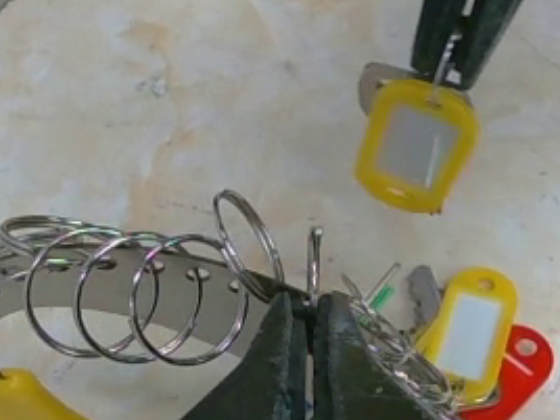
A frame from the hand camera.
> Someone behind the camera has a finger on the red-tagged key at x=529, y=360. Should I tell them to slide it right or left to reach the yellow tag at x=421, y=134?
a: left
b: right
a
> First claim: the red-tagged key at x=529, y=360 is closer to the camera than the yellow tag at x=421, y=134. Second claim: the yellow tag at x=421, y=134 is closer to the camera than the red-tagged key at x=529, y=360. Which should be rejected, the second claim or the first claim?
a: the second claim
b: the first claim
b
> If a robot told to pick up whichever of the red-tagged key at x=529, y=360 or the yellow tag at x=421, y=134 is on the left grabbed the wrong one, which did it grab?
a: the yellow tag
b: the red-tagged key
b
